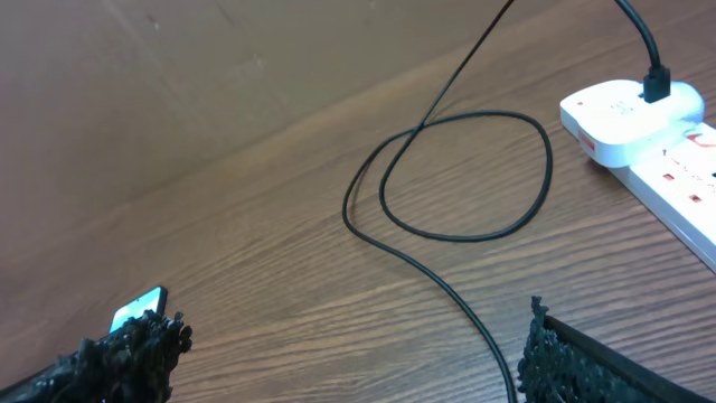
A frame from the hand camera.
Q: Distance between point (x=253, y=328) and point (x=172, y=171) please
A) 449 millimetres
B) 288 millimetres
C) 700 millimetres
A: A
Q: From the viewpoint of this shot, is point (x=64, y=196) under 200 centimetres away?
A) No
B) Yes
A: B
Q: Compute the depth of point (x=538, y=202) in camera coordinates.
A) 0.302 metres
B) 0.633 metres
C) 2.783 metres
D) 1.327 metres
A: A
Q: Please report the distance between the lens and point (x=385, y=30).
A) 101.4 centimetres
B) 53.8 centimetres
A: B
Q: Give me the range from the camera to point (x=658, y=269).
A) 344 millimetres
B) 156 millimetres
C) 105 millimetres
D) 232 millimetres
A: D
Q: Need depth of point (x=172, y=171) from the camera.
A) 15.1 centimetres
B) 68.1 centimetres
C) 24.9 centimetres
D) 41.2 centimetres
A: B
